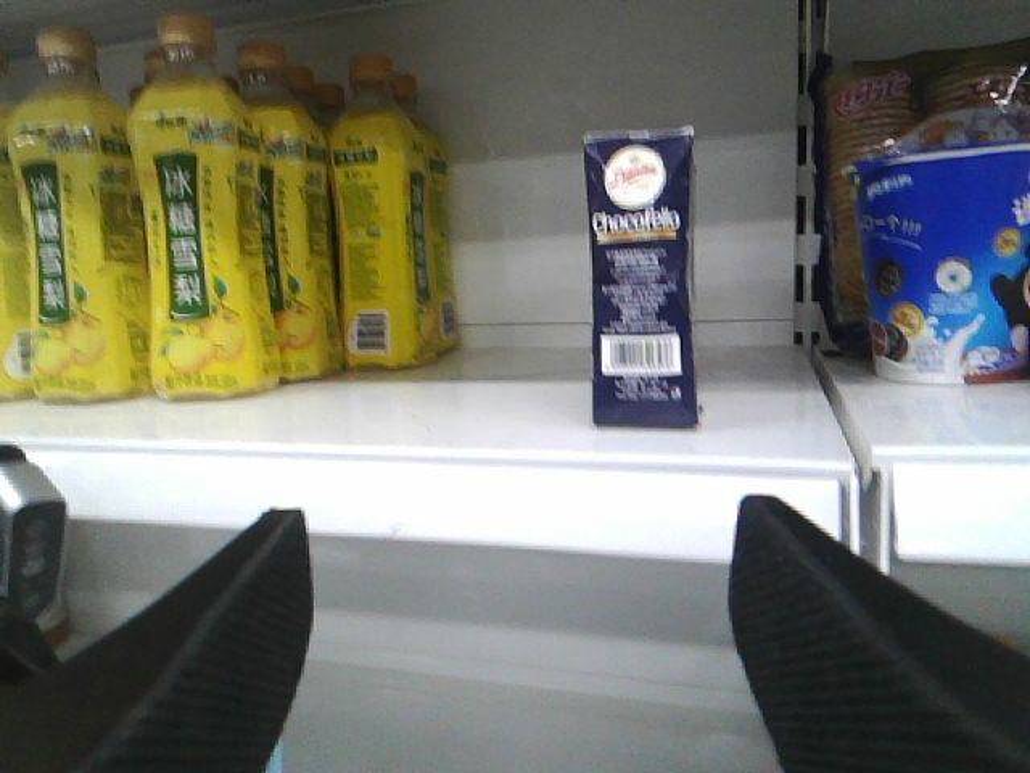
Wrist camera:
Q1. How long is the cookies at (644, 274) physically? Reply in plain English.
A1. At full length, the cookies at (644, 274) measures close to 116 millimetres.

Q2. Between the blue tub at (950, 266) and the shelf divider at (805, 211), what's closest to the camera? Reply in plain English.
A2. From the camera's viewpoint, the closer of the blue tub at (950, 266) and the shelf divider at (805, 211) is the blue tub.

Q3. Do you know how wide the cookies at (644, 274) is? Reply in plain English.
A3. Side to side, the width of the cookies at (644, 274) is about 36 millimetres.

